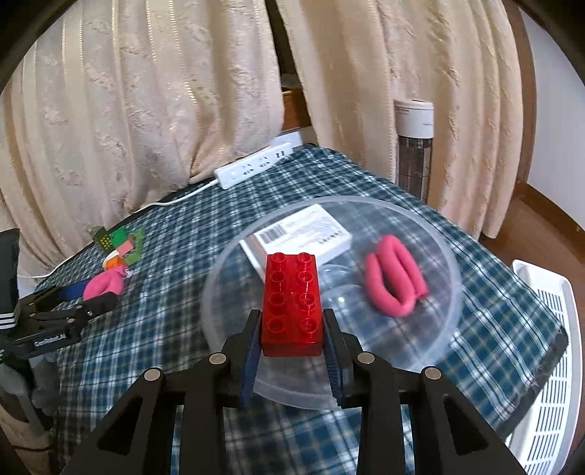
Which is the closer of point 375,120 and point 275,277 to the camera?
point 275,277

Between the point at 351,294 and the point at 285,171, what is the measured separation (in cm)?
33.8

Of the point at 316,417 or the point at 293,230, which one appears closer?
the point at 316,417

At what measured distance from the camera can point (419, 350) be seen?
0.466ft

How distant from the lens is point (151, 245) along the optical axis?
1.165 ft

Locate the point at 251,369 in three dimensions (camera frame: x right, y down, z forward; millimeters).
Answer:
(-17, 45, 80)

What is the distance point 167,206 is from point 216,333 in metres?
0.449

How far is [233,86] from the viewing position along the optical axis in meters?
0.319

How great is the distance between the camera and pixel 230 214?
35.6 centimetres

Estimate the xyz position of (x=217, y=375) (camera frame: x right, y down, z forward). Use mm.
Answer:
(-27, 41, 67)

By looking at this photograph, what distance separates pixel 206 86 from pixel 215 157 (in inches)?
7.35

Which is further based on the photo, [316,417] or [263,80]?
[263,80]

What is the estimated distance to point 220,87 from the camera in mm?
393

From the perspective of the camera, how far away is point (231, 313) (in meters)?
0.205

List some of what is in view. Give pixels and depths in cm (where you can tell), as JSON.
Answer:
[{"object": "white slatted basket", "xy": [562, 390]}, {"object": "clear plastic bowl", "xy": [439, 343]}, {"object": "red studded brick", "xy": [293, 303], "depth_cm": 11.5}]

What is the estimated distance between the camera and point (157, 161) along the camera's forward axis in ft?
1.315

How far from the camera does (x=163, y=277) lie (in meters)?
0.274

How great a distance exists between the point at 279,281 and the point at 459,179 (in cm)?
100.3
